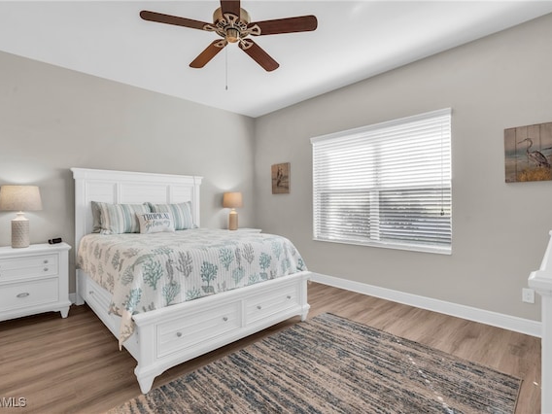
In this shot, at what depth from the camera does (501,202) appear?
2.63 m

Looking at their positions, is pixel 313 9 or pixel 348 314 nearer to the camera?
pixel 313 9

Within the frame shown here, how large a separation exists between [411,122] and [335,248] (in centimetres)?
181

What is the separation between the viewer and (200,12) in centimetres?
233

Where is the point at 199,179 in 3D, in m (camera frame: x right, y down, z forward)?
(-1.15, -0.42, 4.29)

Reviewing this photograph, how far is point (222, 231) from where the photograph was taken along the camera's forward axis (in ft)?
10.8

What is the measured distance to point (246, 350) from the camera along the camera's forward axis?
7.32ft

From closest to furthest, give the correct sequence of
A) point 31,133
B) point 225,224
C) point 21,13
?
point 21,13 < point 31,133 < point 225,224

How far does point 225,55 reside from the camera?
296 cm

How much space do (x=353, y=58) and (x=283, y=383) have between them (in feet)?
10.1

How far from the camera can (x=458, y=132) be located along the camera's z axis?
9.40ft

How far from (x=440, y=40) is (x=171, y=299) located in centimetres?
327

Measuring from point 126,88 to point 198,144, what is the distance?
3.90 ft

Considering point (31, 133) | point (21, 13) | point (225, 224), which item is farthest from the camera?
point (225, 224)

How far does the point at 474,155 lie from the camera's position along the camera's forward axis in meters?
2.77

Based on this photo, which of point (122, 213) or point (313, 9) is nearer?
point (313, 9)

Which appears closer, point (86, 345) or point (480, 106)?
point (86, 345)

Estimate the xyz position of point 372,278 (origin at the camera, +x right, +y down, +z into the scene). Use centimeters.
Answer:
(119, 88, 355)

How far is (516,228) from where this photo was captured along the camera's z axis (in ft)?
8.39

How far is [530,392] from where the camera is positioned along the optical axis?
1773 mm

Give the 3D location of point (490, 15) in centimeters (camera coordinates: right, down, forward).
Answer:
(178, -159, 242)

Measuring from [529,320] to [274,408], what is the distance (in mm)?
2353

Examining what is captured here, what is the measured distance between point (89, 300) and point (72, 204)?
1141 millimetres
